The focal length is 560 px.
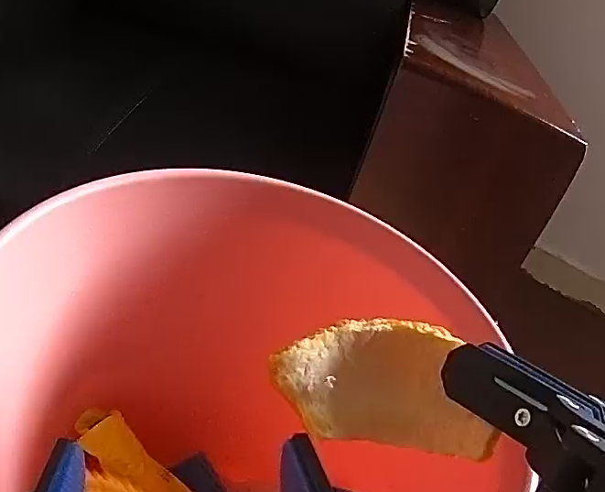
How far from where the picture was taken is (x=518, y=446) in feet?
0.638

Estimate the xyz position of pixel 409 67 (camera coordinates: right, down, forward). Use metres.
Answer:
(0.092, -0.146, 0.444)

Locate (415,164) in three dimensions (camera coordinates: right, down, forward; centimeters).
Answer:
(10.1, -7.2, 48.6)

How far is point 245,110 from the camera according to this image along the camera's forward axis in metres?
0.730

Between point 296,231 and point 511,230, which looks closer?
point 296,231

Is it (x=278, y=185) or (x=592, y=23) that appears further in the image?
(x=592, y=23)

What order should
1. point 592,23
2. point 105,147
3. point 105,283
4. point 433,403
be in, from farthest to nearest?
point 592,23 → point 105,147 → point 105,283 → point 433,403

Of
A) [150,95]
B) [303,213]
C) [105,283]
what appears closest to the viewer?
[105,283]

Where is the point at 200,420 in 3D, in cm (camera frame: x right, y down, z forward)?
(-6.6, 11.6, 35.7)

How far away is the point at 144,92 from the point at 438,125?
40.5cm

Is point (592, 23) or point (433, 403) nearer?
point (433, 403)

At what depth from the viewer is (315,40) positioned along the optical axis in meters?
0.866

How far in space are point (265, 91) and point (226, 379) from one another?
56.2cm

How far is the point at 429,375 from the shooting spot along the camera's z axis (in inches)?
7.00

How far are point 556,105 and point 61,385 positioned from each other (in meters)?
0.503

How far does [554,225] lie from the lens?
127.2 centimetres

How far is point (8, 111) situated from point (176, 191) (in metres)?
0.444

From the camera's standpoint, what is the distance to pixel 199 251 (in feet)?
0.931

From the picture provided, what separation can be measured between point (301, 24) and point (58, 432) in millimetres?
758

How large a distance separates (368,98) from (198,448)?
25.60 inches

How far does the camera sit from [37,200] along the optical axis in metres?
0.532

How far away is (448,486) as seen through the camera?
218 millimetres

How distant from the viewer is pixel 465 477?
211 mm
